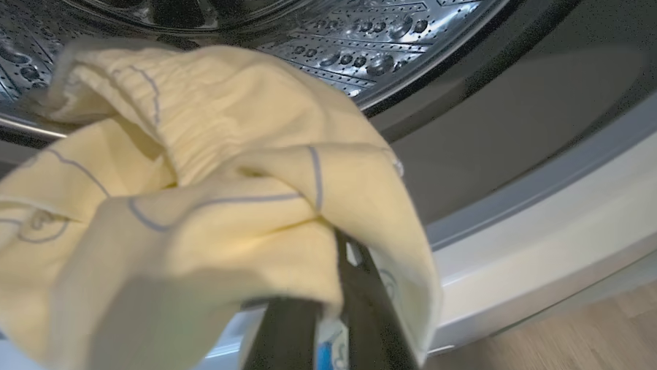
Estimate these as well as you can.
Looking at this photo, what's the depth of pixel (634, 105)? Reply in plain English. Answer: Depth: 10.9 cm.
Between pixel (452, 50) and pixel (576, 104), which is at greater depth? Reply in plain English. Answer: Pixel (452, 50) is the farther one.
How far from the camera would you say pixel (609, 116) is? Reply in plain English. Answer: It's roughly 11.5 cm from the lens.
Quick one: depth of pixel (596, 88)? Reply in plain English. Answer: Maybe 11.9 cm.
